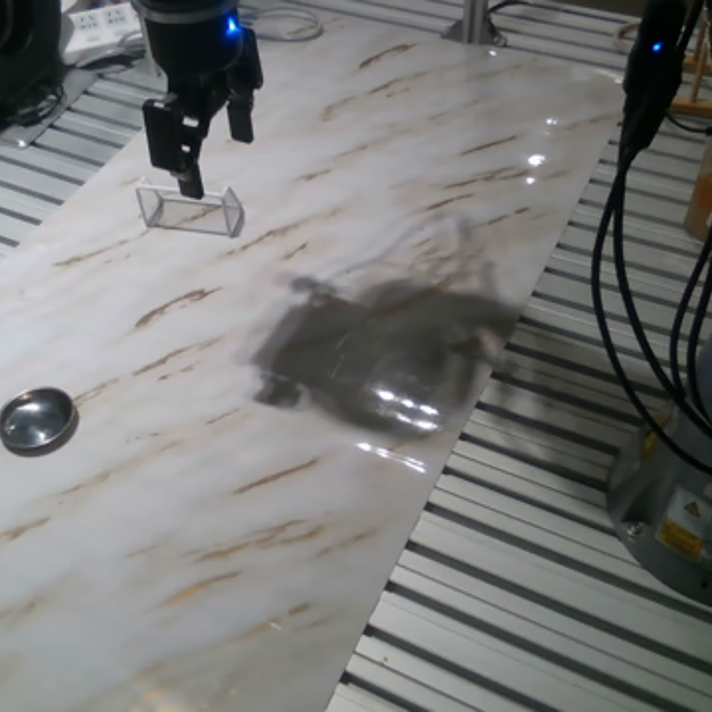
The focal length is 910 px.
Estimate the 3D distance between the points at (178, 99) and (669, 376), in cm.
45.8
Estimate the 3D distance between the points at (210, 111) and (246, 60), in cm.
7.8
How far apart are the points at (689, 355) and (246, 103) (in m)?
0.441
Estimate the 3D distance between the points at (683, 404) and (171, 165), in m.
0.455
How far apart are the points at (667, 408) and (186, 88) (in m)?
0.467
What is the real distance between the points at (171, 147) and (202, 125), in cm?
3.8
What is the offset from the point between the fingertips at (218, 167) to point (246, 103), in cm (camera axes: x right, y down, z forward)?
2.7, -5.5, -1.3
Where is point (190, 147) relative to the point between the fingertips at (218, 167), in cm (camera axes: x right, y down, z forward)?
-1.4, -0.2, -7.2
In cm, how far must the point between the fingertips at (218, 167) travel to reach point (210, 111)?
8.0
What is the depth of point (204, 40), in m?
0.710
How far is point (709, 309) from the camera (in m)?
0.715
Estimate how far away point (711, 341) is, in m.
0.699
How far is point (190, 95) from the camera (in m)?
0.746
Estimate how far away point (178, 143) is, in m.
0.749
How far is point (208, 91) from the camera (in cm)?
75.8
